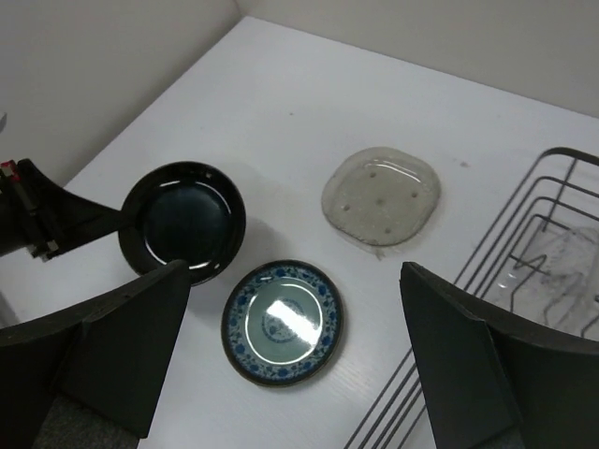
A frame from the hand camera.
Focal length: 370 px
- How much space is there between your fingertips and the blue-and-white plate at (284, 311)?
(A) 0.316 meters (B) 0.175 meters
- (A) 0.316 meters
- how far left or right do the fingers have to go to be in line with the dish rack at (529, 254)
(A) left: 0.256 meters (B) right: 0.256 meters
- (B) right: 0.256 meters
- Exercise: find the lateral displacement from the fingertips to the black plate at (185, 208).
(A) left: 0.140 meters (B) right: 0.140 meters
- (A) left: 0.140 meters
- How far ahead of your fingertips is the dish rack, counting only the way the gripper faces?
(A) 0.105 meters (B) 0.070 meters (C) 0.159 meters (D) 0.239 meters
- (C) 0.159 meters
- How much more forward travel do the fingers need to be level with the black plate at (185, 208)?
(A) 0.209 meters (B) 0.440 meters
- (A) 0.209 meters
